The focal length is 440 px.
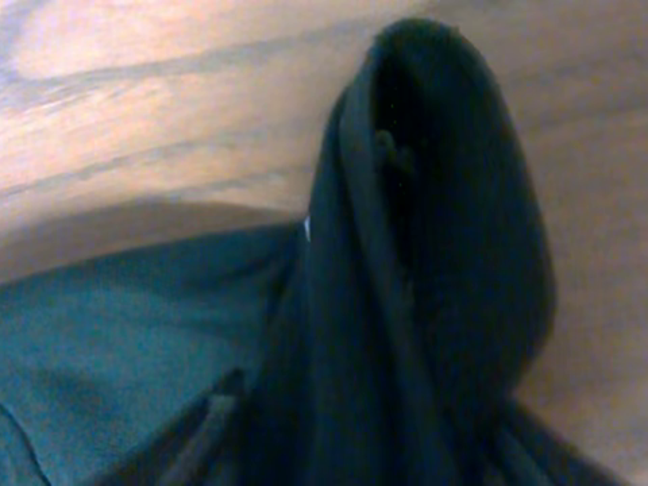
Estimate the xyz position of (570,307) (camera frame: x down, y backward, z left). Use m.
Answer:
(0.013, -0.088, -0.052)

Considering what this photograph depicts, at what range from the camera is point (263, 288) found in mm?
105

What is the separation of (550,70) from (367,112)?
0.04 metres

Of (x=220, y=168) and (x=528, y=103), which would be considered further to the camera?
(x=220, y=168)

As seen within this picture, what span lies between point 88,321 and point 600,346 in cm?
12.3

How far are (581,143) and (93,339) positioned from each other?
126mm

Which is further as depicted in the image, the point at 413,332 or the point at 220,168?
the point at 220,168

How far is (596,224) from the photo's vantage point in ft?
0.28

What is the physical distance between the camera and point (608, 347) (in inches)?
3.42

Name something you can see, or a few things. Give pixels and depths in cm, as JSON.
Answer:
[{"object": "black fabric", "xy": [434, 203], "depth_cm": 9.3}]

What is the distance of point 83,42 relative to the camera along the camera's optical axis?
0.12 meters

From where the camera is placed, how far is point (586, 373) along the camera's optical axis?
88 millimetres

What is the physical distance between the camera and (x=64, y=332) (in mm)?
121

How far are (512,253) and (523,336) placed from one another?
18mm

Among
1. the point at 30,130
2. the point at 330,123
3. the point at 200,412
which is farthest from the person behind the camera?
the point at 30,130

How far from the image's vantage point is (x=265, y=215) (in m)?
0.11

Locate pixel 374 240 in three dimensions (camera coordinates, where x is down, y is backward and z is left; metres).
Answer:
(0.000, -0.090, -0.011)

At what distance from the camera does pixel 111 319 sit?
116 millimetres
